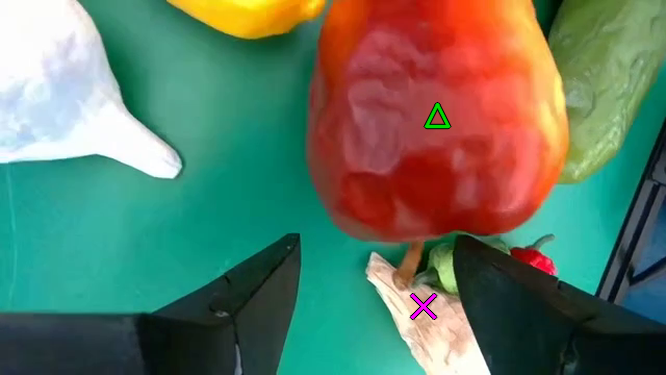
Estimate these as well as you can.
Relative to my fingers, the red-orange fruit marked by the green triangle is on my right.
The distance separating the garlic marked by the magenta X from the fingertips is 5.1 cm.
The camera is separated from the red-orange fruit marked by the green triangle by 7.8 cm.
